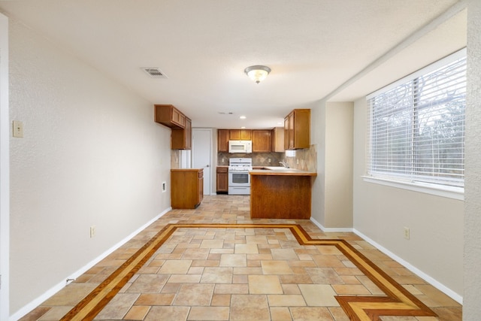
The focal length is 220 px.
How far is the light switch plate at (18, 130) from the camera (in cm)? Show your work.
Edge pixels: (17, 120), (17, 137)
Physical span ≈ 12.3 cm
Span in pixels = 137 - 120 = 17 px
Depth = focal length * physical span / span in pixels = 220 * 12.3 / 17 = 159.2 cm
